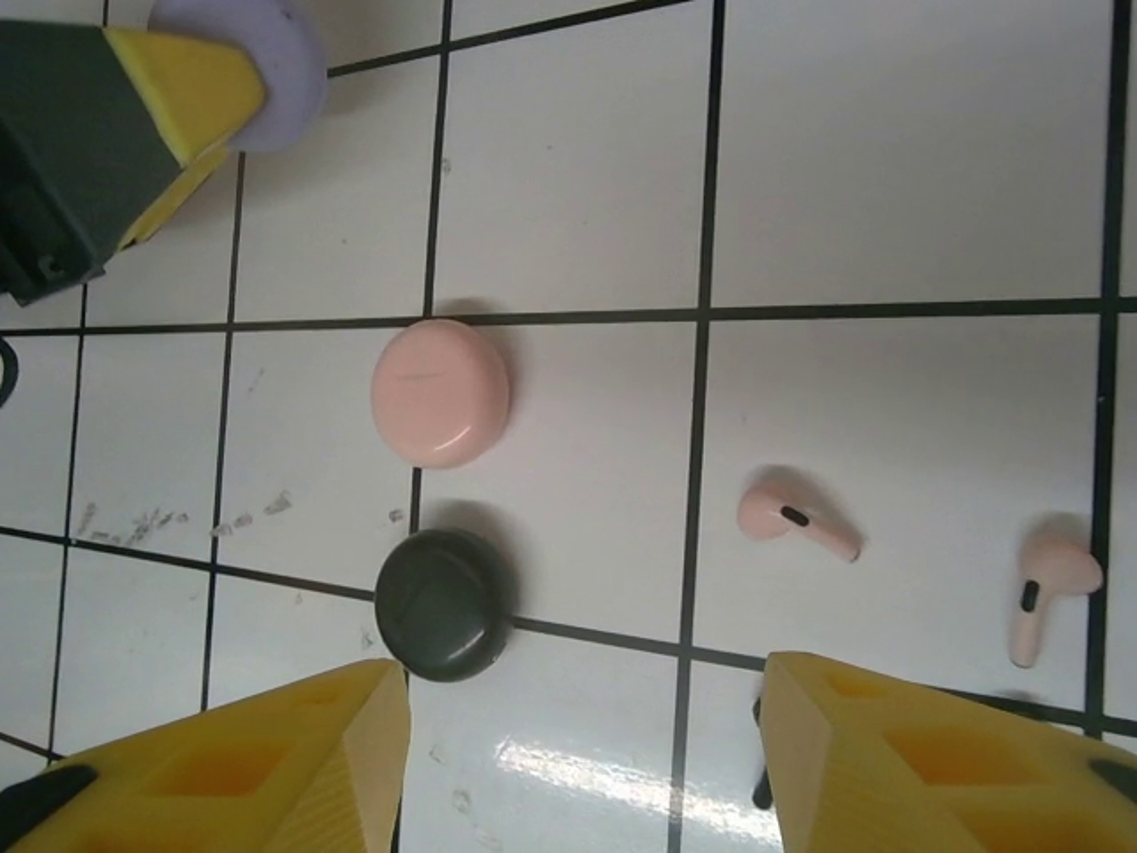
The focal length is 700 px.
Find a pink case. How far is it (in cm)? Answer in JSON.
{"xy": [441, 391], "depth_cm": 22.3}
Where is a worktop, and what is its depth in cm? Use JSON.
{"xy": [889, 214], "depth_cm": 19.0}
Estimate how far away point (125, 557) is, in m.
0.312
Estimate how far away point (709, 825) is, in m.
0.202
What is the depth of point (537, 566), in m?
0.228
